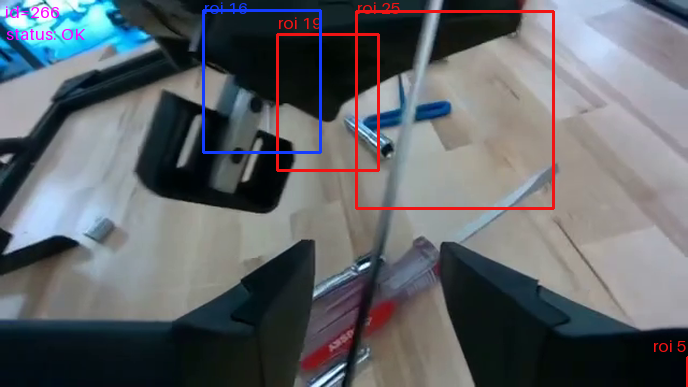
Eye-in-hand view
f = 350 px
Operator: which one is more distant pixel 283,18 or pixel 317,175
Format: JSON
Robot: {"answer": "pixel 317,175"}
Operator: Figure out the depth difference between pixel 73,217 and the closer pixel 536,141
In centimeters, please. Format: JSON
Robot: {"answer_cm": 10.6}
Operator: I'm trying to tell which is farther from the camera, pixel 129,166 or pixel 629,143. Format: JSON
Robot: {"answer": "pixel 129,166"}
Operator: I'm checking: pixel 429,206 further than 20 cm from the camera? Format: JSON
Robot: {"answer": true}
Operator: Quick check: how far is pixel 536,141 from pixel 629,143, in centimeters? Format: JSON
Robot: {"answer_cm": 5.7}
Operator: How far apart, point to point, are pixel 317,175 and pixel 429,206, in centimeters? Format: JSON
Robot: {"answer_cm": 10.3}
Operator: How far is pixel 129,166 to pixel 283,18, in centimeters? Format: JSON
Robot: {"answer_cm": 37.8}
